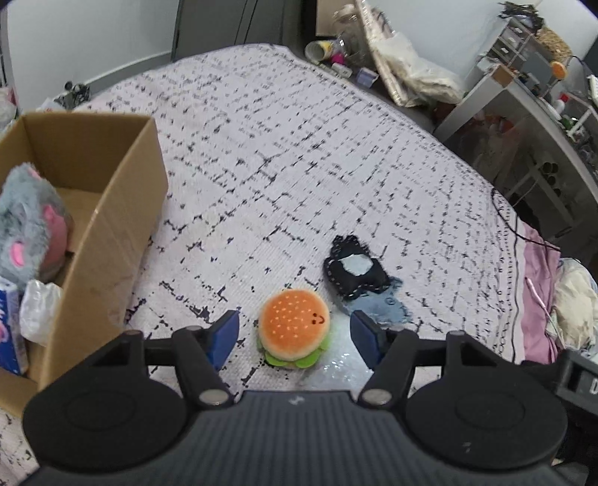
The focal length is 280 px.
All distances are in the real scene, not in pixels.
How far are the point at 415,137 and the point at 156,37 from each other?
1.46m

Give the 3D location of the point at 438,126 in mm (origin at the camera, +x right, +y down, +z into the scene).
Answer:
(396, -338, 640)

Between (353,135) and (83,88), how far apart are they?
117.6cm

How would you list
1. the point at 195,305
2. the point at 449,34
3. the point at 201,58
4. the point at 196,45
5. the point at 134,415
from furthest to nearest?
the point at 196,45 > the point at 449,34 > the point at 201,58 > the point at 195,305 > the point at 134,415

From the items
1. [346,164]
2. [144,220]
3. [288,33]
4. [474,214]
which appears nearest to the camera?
[144,220]

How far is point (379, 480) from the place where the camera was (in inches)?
1.36

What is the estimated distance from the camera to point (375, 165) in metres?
0.36

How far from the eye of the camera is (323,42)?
0.61m

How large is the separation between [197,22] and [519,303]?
1.67 metres

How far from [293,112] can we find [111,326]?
1.179 feet

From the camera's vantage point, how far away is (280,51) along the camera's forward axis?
516 mm

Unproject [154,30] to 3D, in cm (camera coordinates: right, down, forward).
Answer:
(-74.0, -114.8, 97.3)

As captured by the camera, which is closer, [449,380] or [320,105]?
[449,380]

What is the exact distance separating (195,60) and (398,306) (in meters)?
0.51

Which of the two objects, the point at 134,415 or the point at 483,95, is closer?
the point at 134,415

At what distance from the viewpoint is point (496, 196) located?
449 mm

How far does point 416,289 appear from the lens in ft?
0.86

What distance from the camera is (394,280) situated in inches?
9.62

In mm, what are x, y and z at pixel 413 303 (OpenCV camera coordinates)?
(114, 52, 249)

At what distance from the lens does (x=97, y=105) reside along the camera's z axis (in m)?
0.27

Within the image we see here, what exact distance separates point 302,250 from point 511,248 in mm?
418

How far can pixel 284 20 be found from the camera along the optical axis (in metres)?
0.53
